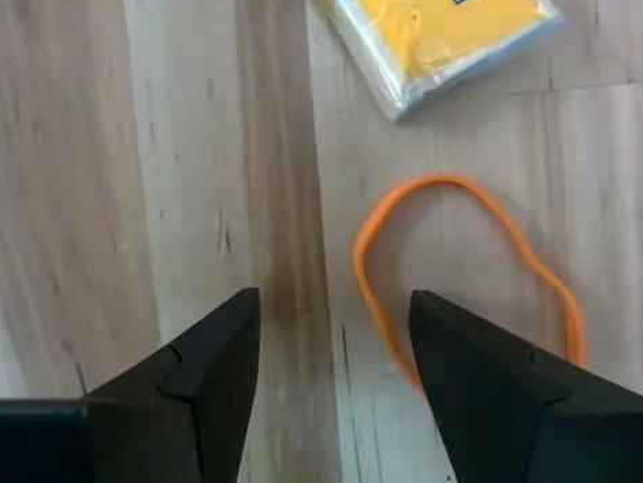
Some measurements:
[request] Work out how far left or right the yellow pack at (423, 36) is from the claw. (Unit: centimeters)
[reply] 1.6 centimeters to the right
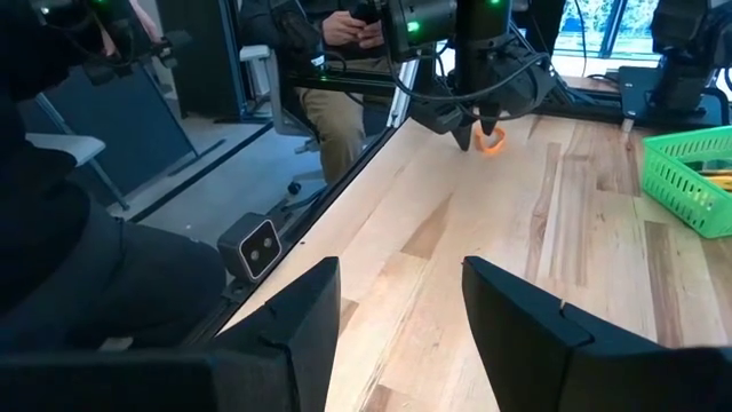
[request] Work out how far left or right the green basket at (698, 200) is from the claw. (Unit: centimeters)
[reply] 29.1 centimeters to the right
